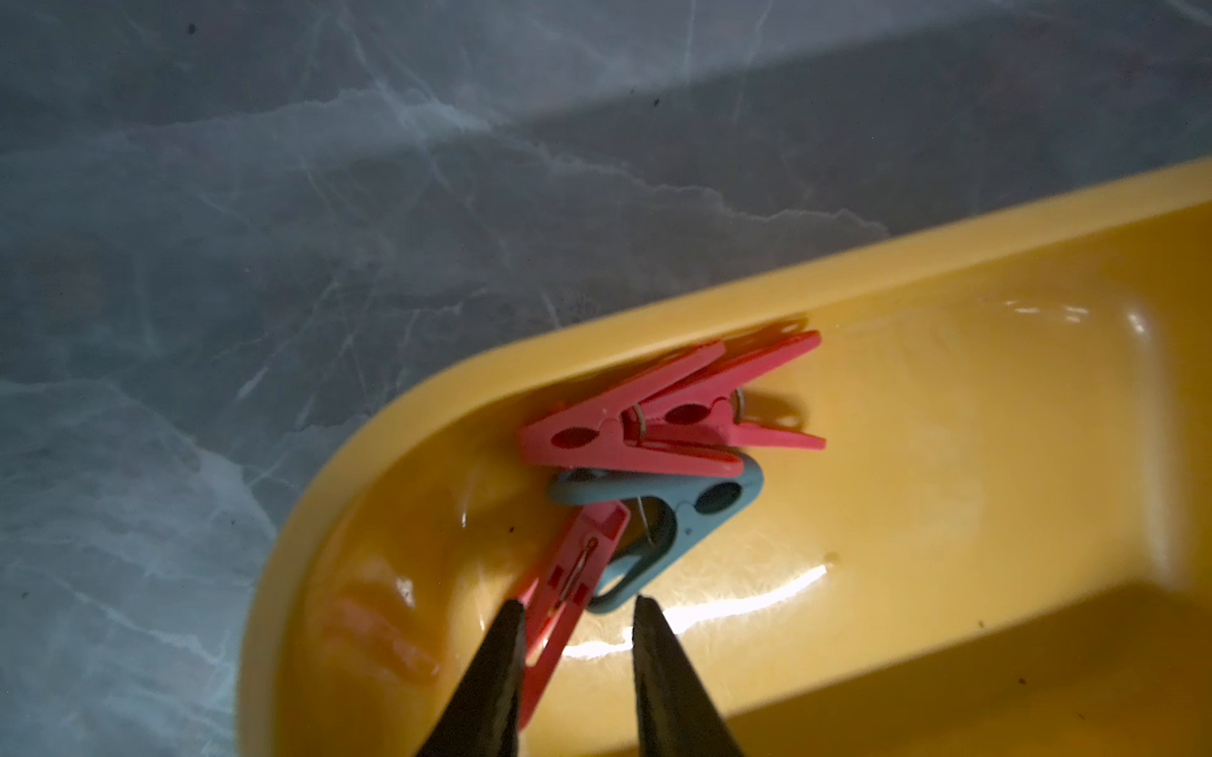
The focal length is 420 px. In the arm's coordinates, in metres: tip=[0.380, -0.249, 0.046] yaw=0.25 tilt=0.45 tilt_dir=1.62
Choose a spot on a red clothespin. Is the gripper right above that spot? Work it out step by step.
Red clothespin: at (557, 595)
Going straight down, the gripper lands at: (582, 589)
Offset right in the picture ≈ -0.007 m
Offset up in the picture ≈ -0.001 m
Picture right, in the arm's axes = (cos(yaw), sin(yaw)) = (cos(0.25), sin(0.25)) = (0.969, 0.247)
Picture up, in the arm's axes = (-sin(yaw), cos(yaw)) = (-0.247, 0.969)
Move = offset right × picture right + offset up × picture up = -0.007 × (0.969, 0.247) + (-0.001) × (-0.247, 0.969) = (-0.007, -0.003) m
Target = tip + move = (0.380, -0.249) + (-0.007, -0.003) = (0.373, -0.252) m
Length of the move = √((-0.007)² + (-0.003)²) = 0.008 m
Lined up (within 0.02 m)? 0.008 < 0.02, so yes
